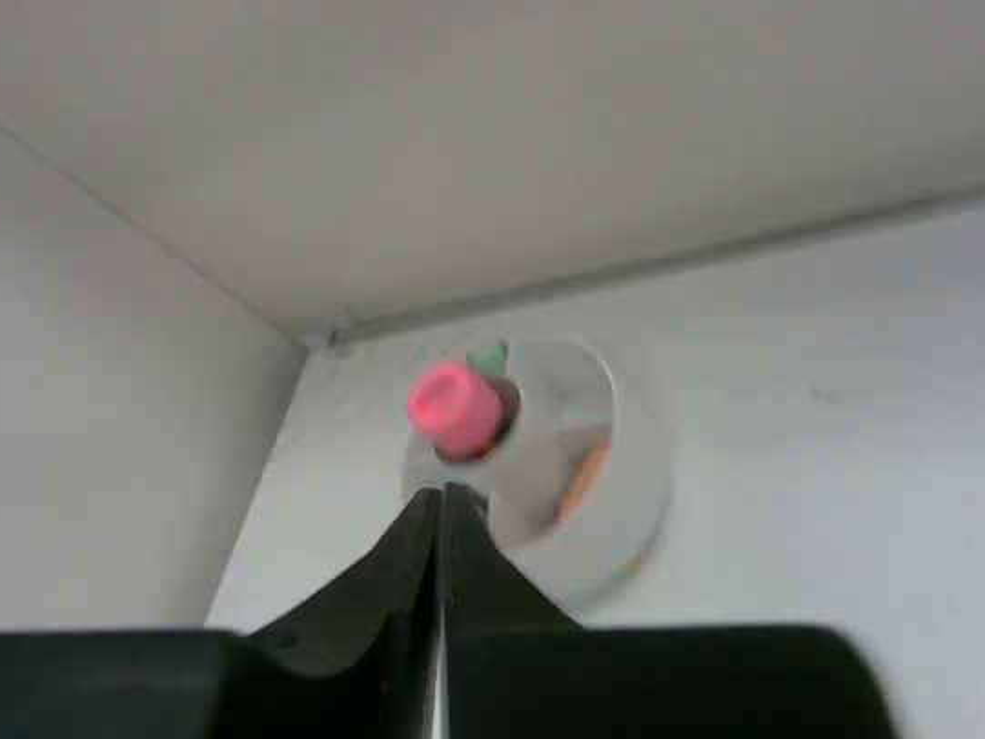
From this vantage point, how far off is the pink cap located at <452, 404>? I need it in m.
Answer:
0.372 meters.
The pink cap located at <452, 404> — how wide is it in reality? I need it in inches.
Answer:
1.9 inches.
